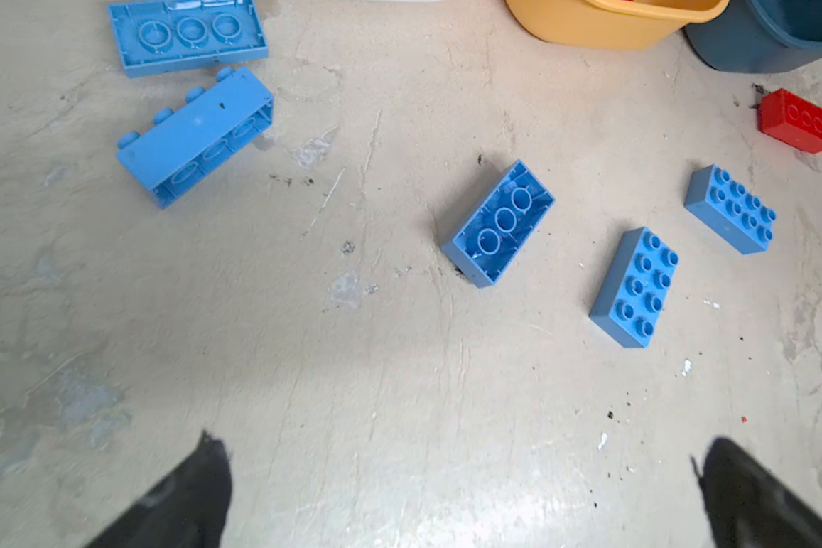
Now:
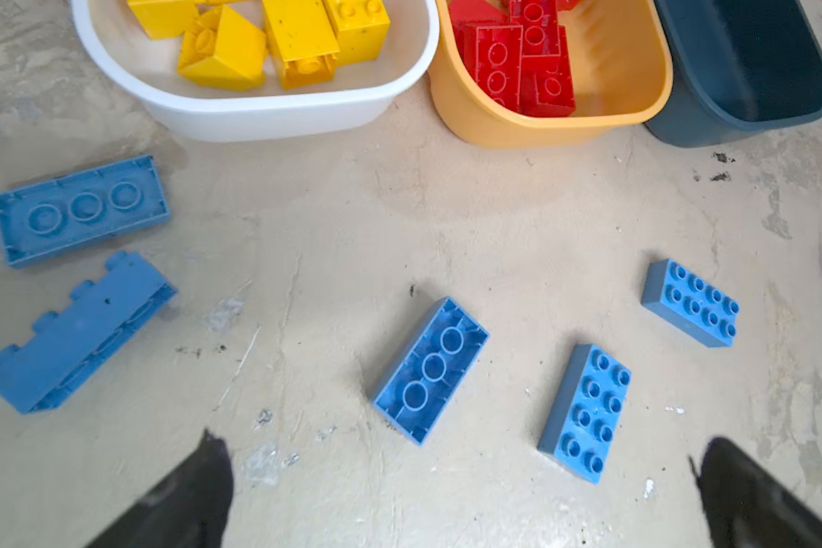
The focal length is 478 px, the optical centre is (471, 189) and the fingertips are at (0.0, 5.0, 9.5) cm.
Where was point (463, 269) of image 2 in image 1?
[526, 148]
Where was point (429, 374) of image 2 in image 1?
[501, 225]
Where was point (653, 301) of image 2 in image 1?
[698, 201]
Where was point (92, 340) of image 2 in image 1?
[203, 142]
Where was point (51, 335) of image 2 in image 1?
[167, 130]
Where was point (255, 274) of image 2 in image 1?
[340, 121]
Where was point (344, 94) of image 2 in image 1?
out of view
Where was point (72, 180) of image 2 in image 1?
[180, 4]
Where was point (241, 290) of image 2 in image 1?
[327, 133]
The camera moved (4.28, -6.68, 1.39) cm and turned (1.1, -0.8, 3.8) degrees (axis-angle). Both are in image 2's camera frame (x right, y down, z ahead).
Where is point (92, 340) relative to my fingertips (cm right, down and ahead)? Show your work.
In image 1: (203, 142)
Lens distortion: small
Without the rotation = (203, 142) rotated by (-1.1, 0.8, -3.8) degrees = (210, 169)
Disparity in y = 169 - 340 = -171 px
Pixels from centre = 169 - 189 = -20 px
Depth = (focal length × move down - pixels from centre × move ahead) / disparity = (478 × (-6.68) - (-20) × 1.39) / (-171) = (-3193.04 - (-27.8)) / (-171) = -3165.24 / (-171) = 18.5 cm
Right of the camera ≈ -14.7 cm
Down from the camera ≈ 5.5 cm
Offset = (right, down, depth) - fingertips = (-14.7, 5.5, 18.5) - (0.0, 5.0, 9.5) = (-14.7, 0.5, 9.0) cm
Is that point where the fingertips would close? no
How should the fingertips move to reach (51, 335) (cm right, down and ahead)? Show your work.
In image 1: (167, 130)
Lens distortion: small
Without the rotation = (167, 130) rotated by (-1.1, 0.8, -3.8) degrees = (174, 160)
Disparity in y = 160 - 335 = -175 px
Pixels from centre = 160 - 189 = -29 px
Depth = (focal length × move down - pixels from centre × move ahead) / disparity = (478 × (-6.68) - (-29) × 1.39) / (-175) = (-3193.04 - (-40.31)) / (-175) = -3152.73 / (-175) = 18.0 cm
Right of the camera ≈ -15.9 cm
Down from the camera ≈ 5.2 cm
Offset = (right, down, depth) - fingertips = (-15.9, 5.2, 18.0) - (0.0, 5.0, 9.5) = (-15.9, 0.2, 8.5) cm
Is that point where the fingertips would close? no
